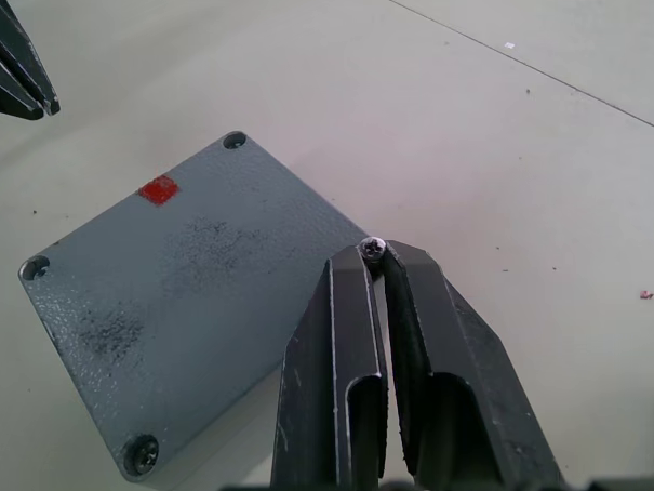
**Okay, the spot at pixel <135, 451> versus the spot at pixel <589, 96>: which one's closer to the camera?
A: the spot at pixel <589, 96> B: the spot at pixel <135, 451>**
B

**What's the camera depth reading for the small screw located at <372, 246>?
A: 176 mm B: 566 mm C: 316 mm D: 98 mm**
D

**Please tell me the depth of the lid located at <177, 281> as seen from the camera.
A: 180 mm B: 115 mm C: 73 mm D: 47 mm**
B

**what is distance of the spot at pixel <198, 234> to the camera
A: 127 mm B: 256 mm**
A

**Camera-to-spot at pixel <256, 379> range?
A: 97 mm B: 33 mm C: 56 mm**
A

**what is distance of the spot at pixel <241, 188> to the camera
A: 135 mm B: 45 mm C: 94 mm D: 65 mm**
A

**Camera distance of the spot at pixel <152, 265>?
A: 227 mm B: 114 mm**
B

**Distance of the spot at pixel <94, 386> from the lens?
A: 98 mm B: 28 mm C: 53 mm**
A

